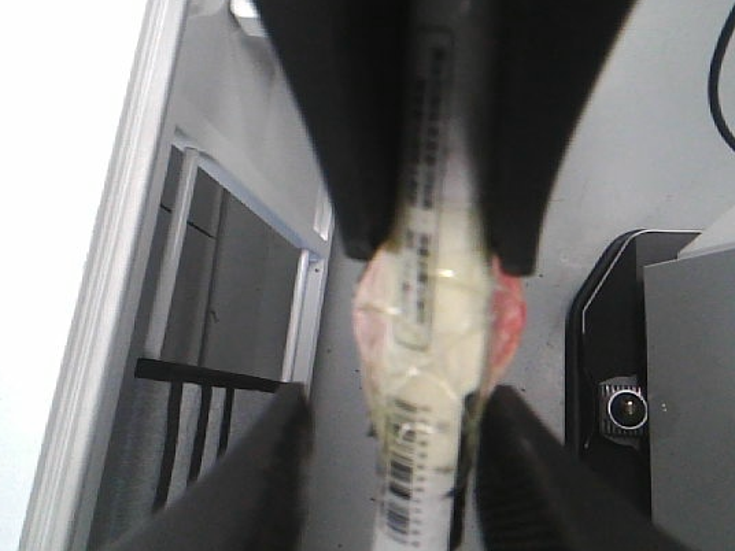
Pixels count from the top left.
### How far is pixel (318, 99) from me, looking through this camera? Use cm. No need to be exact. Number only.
8

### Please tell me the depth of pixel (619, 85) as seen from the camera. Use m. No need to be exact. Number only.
1.14

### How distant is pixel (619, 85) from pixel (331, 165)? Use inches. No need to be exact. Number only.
47

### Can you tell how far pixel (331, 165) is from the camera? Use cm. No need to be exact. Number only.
8

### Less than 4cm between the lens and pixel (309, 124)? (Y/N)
N

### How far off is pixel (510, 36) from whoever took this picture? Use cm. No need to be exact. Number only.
7

